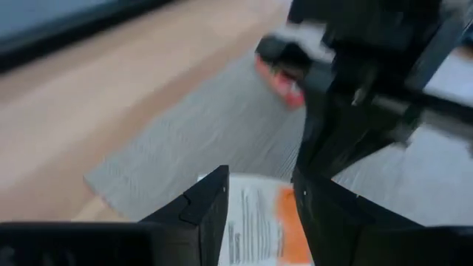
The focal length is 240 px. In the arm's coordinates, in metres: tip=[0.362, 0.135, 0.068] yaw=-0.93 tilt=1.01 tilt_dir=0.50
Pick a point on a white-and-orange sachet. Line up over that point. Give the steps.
White-and-orange sachet: pixel (258, 221)
Where the gripper would land: (227, 230)
Error right in the image ≈ 0.024 m
Error up in the image ≈ 0.008 m
Image right, in the arm's axes = (cos(yaw), sin(yaw)) = (cos(-0.93), sin(-0.93)) = (0.598, -0.802)
Image up, in the arm's axes = (-sin(yaw), cos(yaw)) = (0.802, 0.598)
Move = error right · image right + error up · image up = 0.024 · (0.598, -0.802) + 0.008 · (0.802, 0.598) = (0.021, -0.014) m
Target = tip + move = (0.362, 0.135) + (0.021, -0.014) = (0.383, 0.121) m
Distance to move = √(0.021² + (-0.014)²) = 0.025 m
Lined up before the move (within 0.02 m)? 0.025 ≥ 0.02, so no
